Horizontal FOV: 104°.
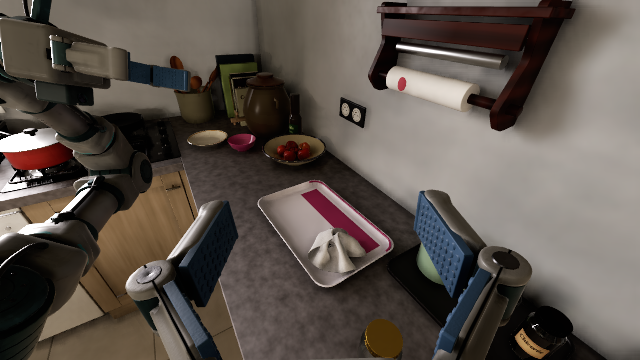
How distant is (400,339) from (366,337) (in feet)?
0.194

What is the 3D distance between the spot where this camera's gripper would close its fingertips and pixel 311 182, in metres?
0.855

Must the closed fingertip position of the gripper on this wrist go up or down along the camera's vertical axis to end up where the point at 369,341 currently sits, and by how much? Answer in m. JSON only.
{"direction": "down", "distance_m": 0.261}

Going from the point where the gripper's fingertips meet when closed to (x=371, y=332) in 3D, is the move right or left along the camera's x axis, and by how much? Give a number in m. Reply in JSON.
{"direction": "right", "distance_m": 0.089}

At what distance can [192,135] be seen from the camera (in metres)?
1.301

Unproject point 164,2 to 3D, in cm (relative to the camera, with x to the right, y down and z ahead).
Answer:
(-80.9, -92.3, 131.8)

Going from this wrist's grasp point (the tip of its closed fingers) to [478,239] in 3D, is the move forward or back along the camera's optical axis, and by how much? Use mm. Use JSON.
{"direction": "back", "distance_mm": 40}

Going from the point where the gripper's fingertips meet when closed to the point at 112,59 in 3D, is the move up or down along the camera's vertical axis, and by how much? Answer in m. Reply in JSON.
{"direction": "up", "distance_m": 0.121}

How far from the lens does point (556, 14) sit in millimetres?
401

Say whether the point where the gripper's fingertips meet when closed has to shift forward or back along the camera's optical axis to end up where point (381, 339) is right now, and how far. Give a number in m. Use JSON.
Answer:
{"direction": "forward", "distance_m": 0.305}

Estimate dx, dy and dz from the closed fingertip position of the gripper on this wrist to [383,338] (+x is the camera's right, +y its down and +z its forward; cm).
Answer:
(10.9, 25.9, 30.7)

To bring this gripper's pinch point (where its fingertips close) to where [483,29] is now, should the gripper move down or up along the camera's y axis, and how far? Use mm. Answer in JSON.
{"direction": "up", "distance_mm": 303}

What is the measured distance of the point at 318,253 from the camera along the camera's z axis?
69.7 centimetres

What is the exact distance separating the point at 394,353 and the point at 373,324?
54 mm

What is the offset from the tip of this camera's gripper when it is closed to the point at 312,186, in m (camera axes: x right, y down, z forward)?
(-0.031, 0.007, 0.853)

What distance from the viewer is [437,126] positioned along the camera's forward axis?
70.6 cm

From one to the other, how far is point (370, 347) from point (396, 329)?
2.35 inches

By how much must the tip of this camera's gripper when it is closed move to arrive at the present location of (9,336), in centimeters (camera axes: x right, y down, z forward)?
(-30.0, 13.2, 10.8)

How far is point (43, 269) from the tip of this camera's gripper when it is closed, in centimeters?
38.6

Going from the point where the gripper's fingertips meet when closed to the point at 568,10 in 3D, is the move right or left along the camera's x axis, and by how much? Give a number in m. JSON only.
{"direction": "right", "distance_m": 0.404}
